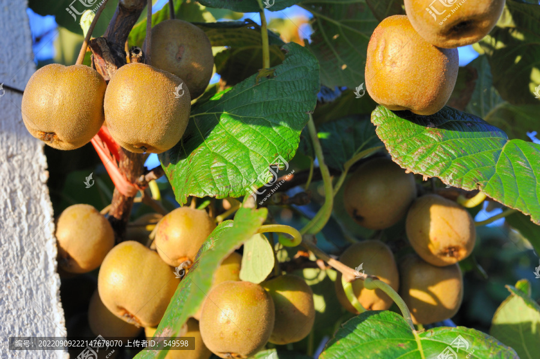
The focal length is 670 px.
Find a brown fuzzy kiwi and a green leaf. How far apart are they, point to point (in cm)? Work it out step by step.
Brown fuzzy kiwi: pixel (408, 69), depth ~ 38.5 cm
Green leaf: pixel (244, 130), depth ~ 42.2 cm
Offset in the image plane ~ 10.1 cm
Depth offset = 42.2 - 38.5 = 3.7 cm
Total distance = sqrt(offset in the image plane**2 + depth offset**2) = sqrt(10.1**2 + 3.7**2) = 10.8 cm
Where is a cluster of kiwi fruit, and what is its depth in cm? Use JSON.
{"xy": [123, 96], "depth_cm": 37.7}
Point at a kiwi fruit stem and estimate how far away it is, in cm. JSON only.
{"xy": [327, 186], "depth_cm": 47.9}
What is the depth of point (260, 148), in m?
0.413
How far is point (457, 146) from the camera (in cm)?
40.9
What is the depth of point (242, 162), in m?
0.409
